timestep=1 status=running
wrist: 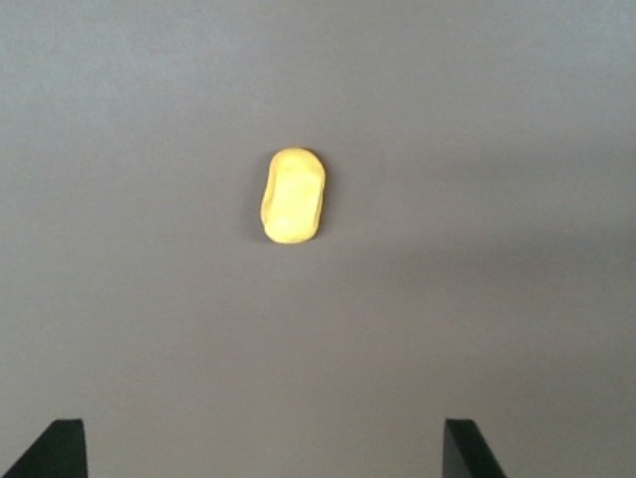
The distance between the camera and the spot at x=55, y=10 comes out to 0.588 metres.
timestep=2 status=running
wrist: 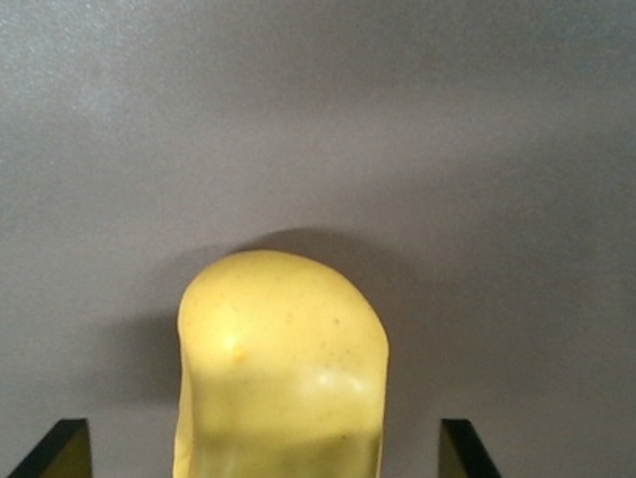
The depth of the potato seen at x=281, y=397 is 0.143 metres.
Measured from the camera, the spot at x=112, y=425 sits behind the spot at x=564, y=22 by 0.042 metres.
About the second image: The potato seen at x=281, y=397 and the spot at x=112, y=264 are 0.069 metres apart.
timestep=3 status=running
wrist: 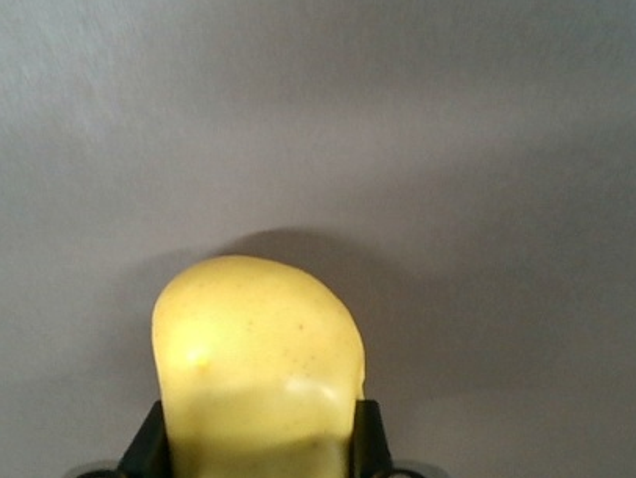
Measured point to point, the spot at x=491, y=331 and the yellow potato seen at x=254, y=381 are 0.078 metres apart.
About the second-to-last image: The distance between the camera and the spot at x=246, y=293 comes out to 0.148 metres.
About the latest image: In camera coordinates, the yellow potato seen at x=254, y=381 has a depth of 0.144 metres.
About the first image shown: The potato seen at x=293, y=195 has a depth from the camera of 0.579 metres.
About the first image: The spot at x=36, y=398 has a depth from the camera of 0.685 metres.
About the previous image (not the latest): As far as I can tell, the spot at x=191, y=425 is 0.153 metres from the camera.
